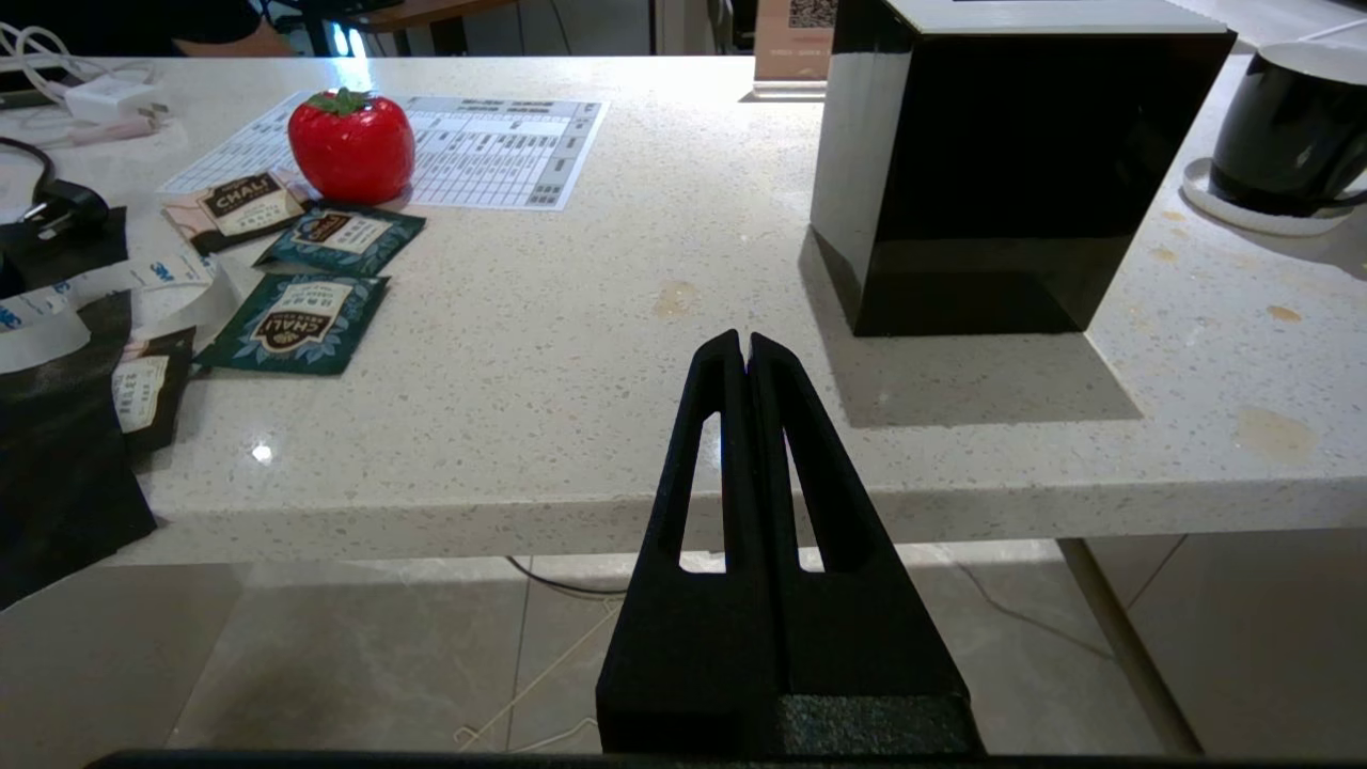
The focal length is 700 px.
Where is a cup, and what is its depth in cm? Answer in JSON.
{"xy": [1293, 135], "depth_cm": 44.4}
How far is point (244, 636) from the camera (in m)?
1.224
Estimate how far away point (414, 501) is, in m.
0.306
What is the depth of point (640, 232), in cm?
47.8
